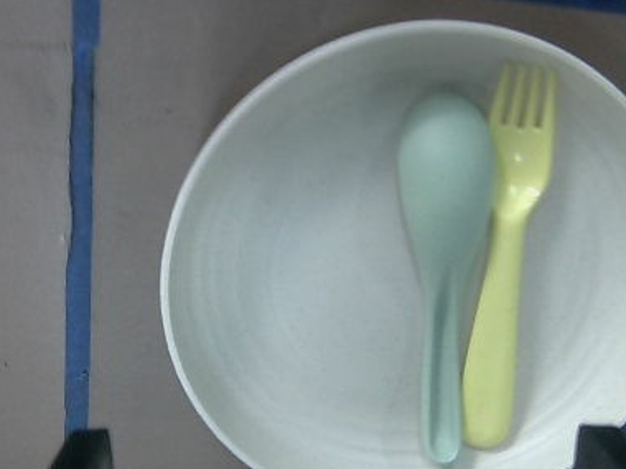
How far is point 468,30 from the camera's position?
267 millimetres

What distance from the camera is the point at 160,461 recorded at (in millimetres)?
335

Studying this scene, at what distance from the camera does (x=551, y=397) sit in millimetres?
325

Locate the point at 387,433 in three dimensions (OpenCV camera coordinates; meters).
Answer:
(0.032, 0.086, 0.331)

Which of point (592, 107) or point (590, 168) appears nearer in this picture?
point (592, 107)

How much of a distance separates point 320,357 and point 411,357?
1.52 inches

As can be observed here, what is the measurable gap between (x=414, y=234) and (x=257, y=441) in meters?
0.104

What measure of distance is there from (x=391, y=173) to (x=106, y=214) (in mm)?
111

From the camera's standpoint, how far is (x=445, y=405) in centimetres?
32.1

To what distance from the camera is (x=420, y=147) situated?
0.285m

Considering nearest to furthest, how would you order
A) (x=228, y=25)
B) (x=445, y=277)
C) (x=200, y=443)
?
(x=228, y=25), (x=445, y=277), (x=200, y=443)

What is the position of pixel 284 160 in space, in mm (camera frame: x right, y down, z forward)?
(-11, -28, 294)

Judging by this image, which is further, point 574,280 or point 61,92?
point 574,280

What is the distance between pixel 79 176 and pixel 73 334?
6.7 cm

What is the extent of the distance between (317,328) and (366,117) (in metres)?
0.089

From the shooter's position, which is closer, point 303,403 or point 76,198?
point 76,198

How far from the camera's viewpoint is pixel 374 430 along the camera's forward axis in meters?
0.330

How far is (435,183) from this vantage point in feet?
0.936

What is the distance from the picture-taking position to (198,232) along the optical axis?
28.8cm

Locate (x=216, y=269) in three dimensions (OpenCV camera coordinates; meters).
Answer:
(-0.038, 0.014, 0.302)

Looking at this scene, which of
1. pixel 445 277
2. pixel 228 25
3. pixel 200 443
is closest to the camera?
pixel 228 25

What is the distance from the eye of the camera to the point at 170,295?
280 mm

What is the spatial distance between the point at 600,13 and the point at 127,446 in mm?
257
